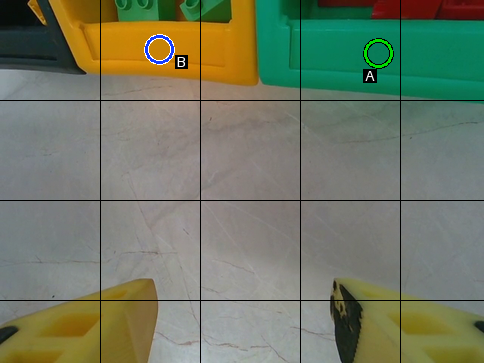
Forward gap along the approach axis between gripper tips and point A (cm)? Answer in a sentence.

The forward offset of point A from the gripper's fingertips along the approach axis is 6.3 centimeters.

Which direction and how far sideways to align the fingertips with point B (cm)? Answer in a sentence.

The TCP must translate sideways to align with point B, by 4.5 centimeters left.

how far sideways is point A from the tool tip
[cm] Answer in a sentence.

For the fingers to line up with point A, the hand should shift 5.5 centimeters right.

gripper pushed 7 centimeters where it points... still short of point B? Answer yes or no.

Yes

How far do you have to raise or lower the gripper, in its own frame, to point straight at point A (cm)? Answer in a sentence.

The TCP, moving up or down in the tool frame to center on point A, needs to go 6.7 centimeters up.

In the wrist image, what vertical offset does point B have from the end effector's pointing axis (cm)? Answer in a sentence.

Relative to where the jaws point in the wrist view, point B is 6.6 centimeters up.

